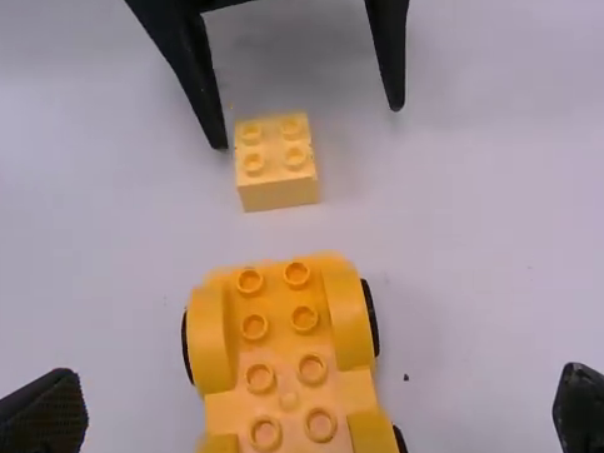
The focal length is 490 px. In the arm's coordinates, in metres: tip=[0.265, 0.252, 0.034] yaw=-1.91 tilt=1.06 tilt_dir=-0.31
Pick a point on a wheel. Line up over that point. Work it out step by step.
Wheel: at (375, 330)
Spot straight below the gripper: (327, 442)
Gap right in the picture ≈ 0.016 m
Gap up in the picture ≈ 0.034 m
Picture right, in the arm's axes = (cos(yaw), sin(yaw)) = (cos(-1.91), sin(-1.91)) = (-0.333, -0.943)
Picture up, in the arm's axes = (-sin(yaw), cos(yaw)) = (0.943, -0.333)
Move = gap right × picture right + gap up × picture up = 0.016 × (-0.333, -0.943) + 0.034 × (0.943, -0.333) = (0.027, -0.026) m
New position = tip + move = (0.265, 0.252) + (0.027, -0.026) = (0.292, 0.226) m
Distance to move = √(0.027² + (-0.026)²) = 0.037 m
Already lined up (within 0.02 m)? 0.037 ≥ 0.02, so no
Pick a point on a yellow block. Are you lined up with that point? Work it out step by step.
Yellow block: at (275, 159)
Spot straight below the gripper: (327, 442)
Gap right in the picture ≈ -0.019 m
Gap up in the picture ≈ 0.105 m
Picture right, in the arm's axes = (cos(yaw), sin(yaw)) = (cos(-1.91), sin(-1.91)) = (-0.333, -0.943)
Picture up, in the arm's axes = (-sin(yaw), cos(yaw)) = (0.943, -0.333)
Move = gap right × picture right + gap up × picture up = -0.019 × (-0.333, -0.943) + 0.105 × (0.943, -0.333) = (0.105, -0.017) m
New position = tip + move = (0.265, 0.252) + (0.105, -0.017) = (0.370, 0.235) m
Distance to move = √(0.105² + (-0.017)²) = 0.106 m
Lined up (within 0.02 m)? 0.106 ≥ 0.02, so no
